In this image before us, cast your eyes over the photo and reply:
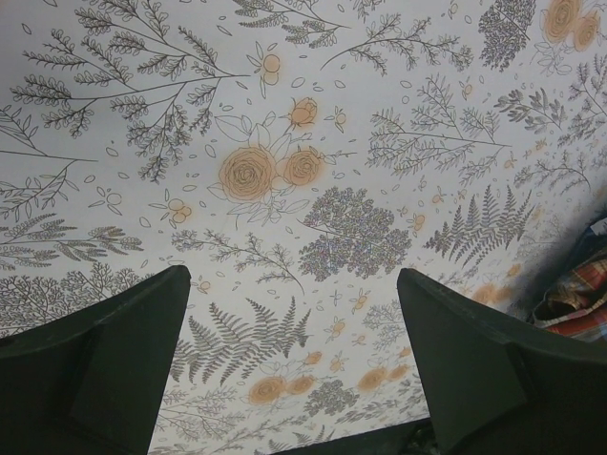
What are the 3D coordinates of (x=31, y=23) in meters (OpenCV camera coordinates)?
(-0.126, -0.095, 0.170)

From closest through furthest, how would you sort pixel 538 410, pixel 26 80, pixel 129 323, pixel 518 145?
pixel 538 410 → pixel 129 323 → pixel 26 80 → pixel 518 145

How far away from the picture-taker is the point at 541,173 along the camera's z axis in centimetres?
40.0

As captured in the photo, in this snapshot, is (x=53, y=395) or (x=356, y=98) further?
(x=356, y=98)

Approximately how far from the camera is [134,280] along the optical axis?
256 mm

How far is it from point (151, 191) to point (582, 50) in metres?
0.385

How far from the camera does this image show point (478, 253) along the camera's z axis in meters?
0.423

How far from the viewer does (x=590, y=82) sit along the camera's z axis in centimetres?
36.3

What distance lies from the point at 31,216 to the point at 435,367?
0.222 m

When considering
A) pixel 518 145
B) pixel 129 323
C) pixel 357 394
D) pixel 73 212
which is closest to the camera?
pixel 129 323

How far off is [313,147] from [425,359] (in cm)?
17.9

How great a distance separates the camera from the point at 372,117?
0.276m

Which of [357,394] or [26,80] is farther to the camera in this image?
[357,394]

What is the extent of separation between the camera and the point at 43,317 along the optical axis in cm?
23.9

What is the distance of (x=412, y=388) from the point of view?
20.36 inches

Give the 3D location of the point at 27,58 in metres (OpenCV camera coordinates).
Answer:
(-0.132, -0.081, 0.175)

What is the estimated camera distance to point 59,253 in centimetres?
22.5

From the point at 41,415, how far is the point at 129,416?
3.7 centimetres

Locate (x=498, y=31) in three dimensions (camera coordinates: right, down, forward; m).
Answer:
(0.149, -0.150, 0.287)

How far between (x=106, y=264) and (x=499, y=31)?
1.092ft

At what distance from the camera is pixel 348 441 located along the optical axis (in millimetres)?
513

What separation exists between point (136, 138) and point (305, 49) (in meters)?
0.115

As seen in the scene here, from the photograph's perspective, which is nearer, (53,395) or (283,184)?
(53,395)
